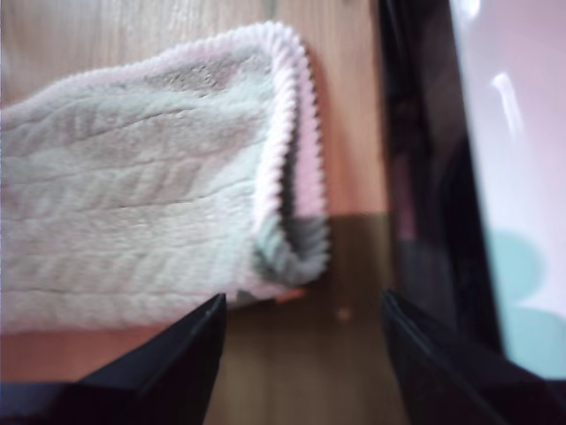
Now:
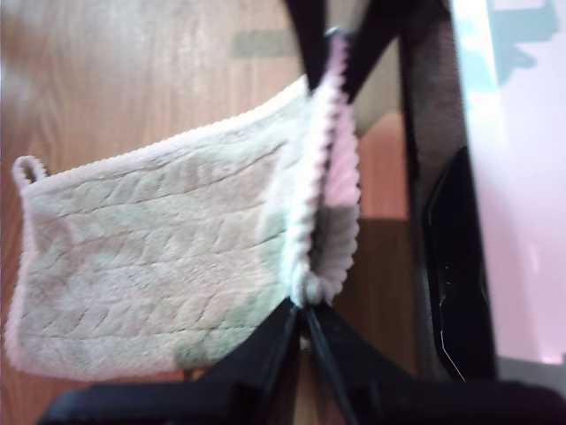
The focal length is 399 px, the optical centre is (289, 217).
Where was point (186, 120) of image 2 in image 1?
[133, 57]
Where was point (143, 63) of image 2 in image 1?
[92, 2]
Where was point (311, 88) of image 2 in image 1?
moved
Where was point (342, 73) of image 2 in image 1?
moved
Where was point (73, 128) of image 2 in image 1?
[23, 82]
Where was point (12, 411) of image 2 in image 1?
out of view
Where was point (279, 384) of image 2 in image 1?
on the gripper
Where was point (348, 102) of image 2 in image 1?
moved
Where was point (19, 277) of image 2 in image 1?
out of view
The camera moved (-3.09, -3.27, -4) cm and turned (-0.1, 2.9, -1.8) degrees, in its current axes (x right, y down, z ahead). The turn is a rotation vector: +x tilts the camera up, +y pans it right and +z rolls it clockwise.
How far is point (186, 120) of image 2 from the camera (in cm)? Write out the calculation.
Match in image 1: (133, 57)
Lens distortion: small
With the camera's turn undone = (133, 57) rotated by (0.1, -2.9, 1.8) degrees = (114, 48)
Shift in x = 114 - 186 = -72 px
Pixels from centre = 114 - 289 = -175 px
Depth = (focal length × move right - pixels from centre × move ahead) / shift = (399 × (-3.09) - (-175) × (-4)) / (-72) = (-1232.91 - 700) / (-72) = -1932.91 / (-72) = 26.8 cm
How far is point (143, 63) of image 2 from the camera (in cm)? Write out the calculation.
Match in image 1: (92, 2)
Lens distortion: small
With the camera's turn undone = (92, 2) rotated by (0.1, -2.9, 1.8) degrees = (73, -11)
Shift in y = -11 - 63 = -74 px
Pixels from centre = -11 - 217 = -228 px
Depth = (focal length × move down - pixels from centre × move ahead) / shift = (399 × (-3.27) - (-228) × (-4)) / (-74) = (-1304.73 - 912) / (-74) = -2216.73 / (-74) = 30.0 cm
